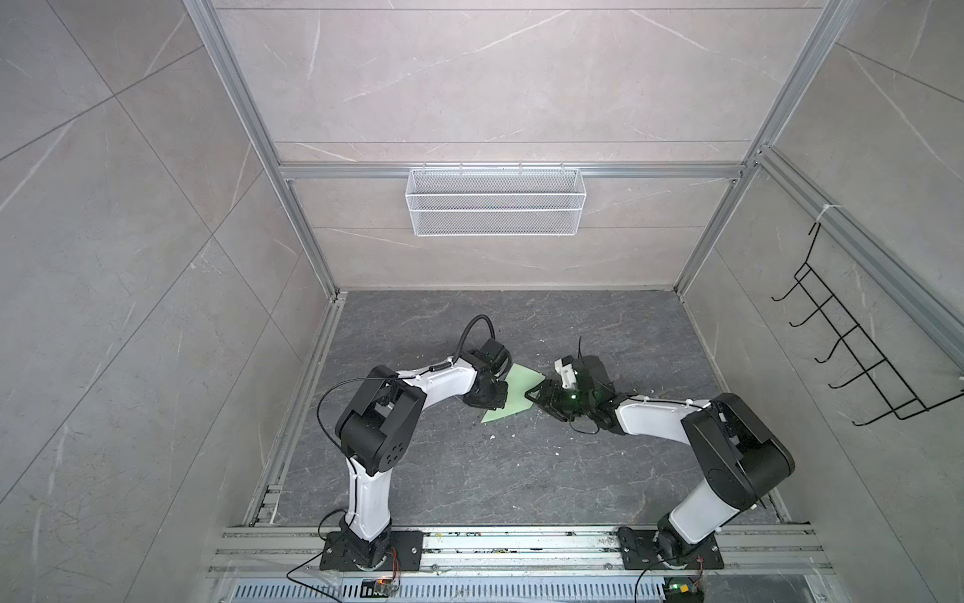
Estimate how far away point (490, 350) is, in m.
0.795
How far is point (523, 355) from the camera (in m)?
1.068
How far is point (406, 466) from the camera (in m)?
0.864
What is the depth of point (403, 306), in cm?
119.3
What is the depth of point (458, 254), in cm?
117.4
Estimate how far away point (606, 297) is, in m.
1.223
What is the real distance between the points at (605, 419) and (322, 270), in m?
0.968
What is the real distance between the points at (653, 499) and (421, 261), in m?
0.923
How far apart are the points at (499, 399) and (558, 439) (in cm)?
18.8
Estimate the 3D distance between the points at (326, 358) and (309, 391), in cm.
10.4
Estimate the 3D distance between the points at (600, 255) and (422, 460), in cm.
80.7
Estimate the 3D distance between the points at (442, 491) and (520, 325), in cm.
52.2
